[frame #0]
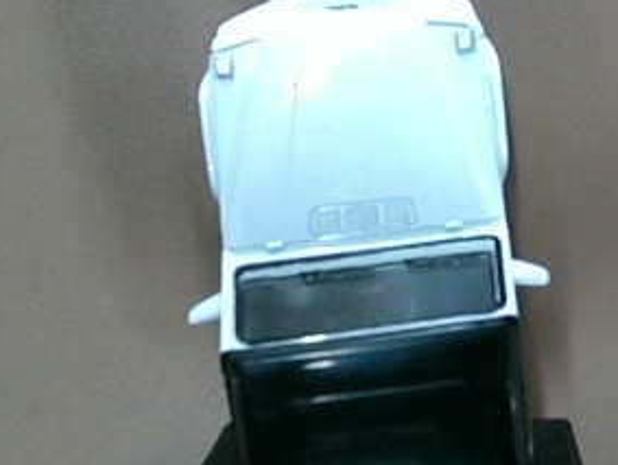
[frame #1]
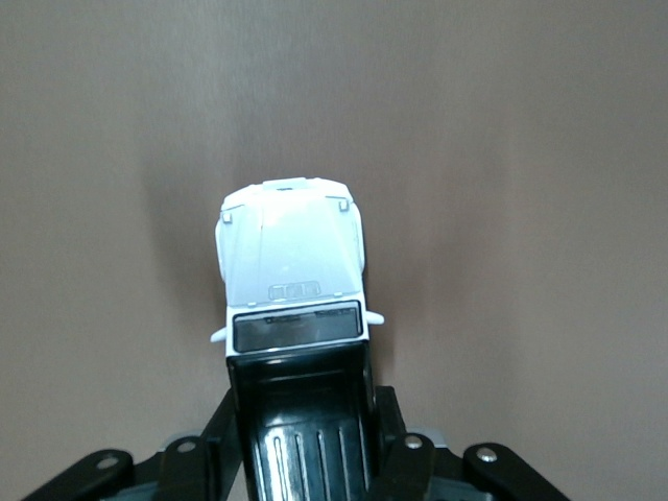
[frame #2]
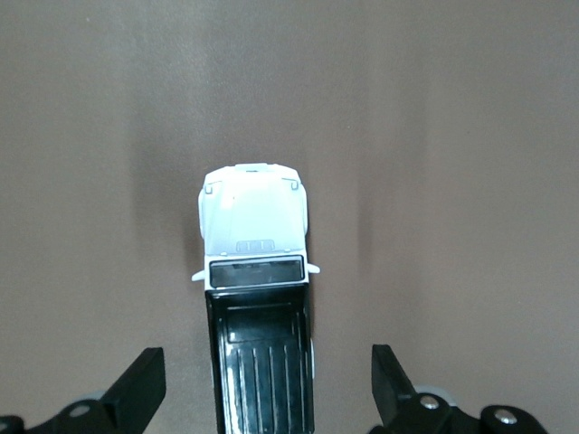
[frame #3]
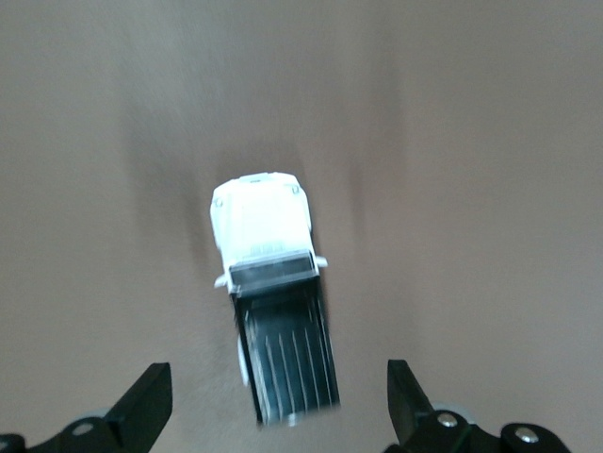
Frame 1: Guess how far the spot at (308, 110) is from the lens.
6.3 inches
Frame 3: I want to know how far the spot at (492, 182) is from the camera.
9.5 inches
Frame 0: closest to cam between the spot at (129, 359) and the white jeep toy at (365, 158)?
the white jeep toy at (365, 158)
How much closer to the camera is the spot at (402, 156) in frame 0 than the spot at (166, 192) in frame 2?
1.9 inches
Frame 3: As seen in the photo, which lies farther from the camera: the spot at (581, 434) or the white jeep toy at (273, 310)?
the spot at (581, 434)
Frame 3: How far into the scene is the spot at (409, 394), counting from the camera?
4.8 inches
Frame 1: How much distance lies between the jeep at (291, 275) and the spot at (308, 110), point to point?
2.7 inches
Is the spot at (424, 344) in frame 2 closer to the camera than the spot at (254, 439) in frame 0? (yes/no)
no
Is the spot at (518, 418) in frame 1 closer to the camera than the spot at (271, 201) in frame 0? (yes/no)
no
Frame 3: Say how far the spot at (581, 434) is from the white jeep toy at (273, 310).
11.1 inches
